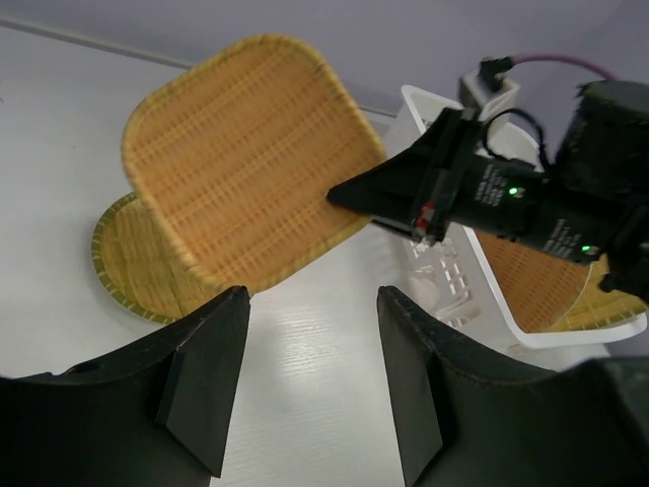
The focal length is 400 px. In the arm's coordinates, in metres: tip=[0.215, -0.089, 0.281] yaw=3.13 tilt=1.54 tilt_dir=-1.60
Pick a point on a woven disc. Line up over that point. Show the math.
Woven disc: at (235, 151)
Where the gripper would land: (186, 437)
Offset right in the picture ~ -0.025 m, after correcting for the viewing angle (in raw pixels, the point is right of the landing spot)
Offset up in the picture ~ 0.196 m
Picture right, in the arm's axes = (cos(yaw), sin(yaw)) = (cos(3.13), sin(3.13)) = (-1.000, 0.012)
Picture up, in the arm's axes = (-sin(yaw), cos(yaw)) = (-0.012, -1.000)
Move = offset right * picture right + offset up * picture up = -0.025 * (-1.000, 0.012) + 0.196 * (-0.012, -1.000) = (0.023, -0.196) m
Goal = tip + move = (0.215, -0.089) + (0.023, -0.196) = (0.238, -0.285) m
Distance to move = sqrt(0.023**2 + (-0.196)**2) = 0.197 m
Lined up already (within 0.02 m)? 0.197 >= 0.02, so no
